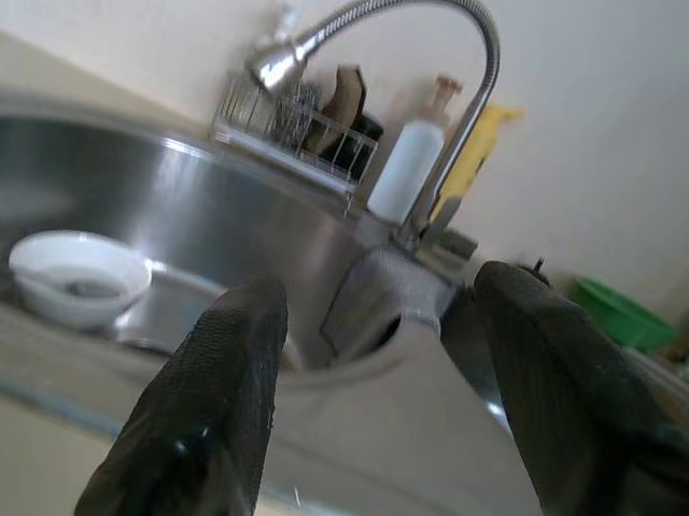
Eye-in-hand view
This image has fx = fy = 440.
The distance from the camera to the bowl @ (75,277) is 45 centimetres.
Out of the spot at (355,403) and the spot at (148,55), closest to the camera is the spot at (355,403).
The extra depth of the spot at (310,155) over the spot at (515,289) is 47 centimetres.
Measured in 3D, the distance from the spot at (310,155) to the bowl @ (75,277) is 30 centimetres.
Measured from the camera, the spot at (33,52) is 55 centimetres away.
